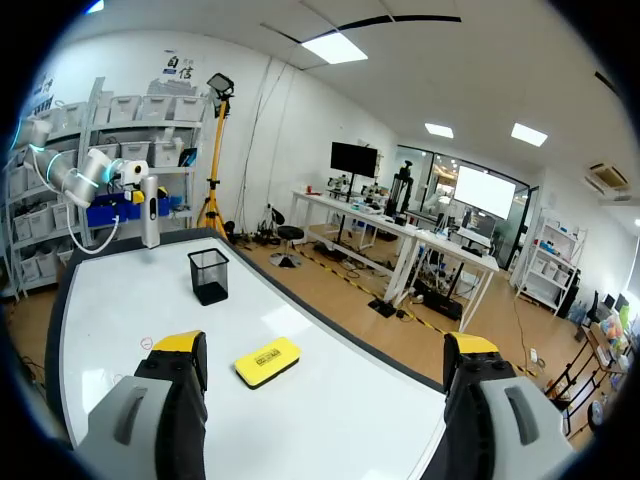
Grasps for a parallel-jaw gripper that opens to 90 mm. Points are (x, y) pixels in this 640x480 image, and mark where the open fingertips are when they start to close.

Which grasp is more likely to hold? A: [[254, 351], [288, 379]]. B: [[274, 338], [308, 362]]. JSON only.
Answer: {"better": "A", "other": "off_balance"}

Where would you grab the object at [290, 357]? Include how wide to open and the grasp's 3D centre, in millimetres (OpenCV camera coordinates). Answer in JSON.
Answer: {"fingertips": [[243, 355], [287, 381]], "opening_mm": 89, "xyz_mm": [-98, 200, 289]}

